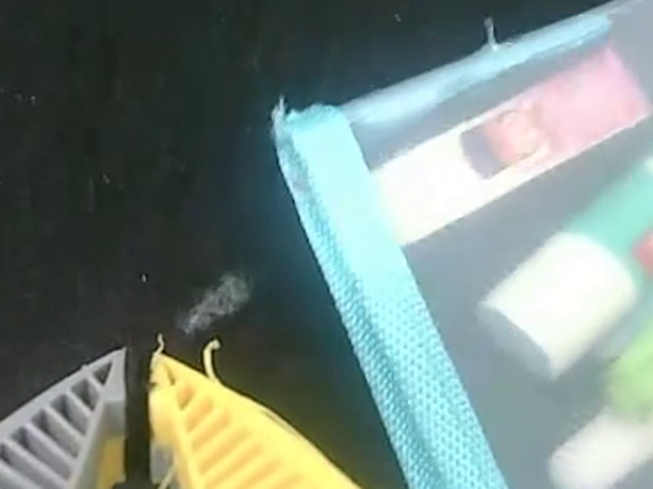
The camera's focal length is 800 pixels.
Of the two, the spot at (x=620, y=277) and the spot at (x=68, y=403), which is closest to the camera?
The spot at (x=68, y=403)
whats closer to the camera the spot at (x=433, y=364) or the spot at (x=648, y=275)
The spot at (x=433, y=364)
Can you tell how far the spot at (x=107, y=69) is from the camera? No need to be exact. Say it as you would aloud.
One hundred seventy-five millimetres
Report the point-to-point distance between the spot at (x=648, y=275) and the spot at (x=623, y=383). No need to be exact. Say it as you would aloud.
Twenty-three millimetres
Tell me the distance from the viewpoint to the spot at (x=623, y=383). No need to be exact. Say it as you would aloud.
One hundred seventy-five millimetres
distance camera the spot at (x=572, y=280)
No need to be exact. Say it as you would aloud.
One hundred seventy-six millimetres
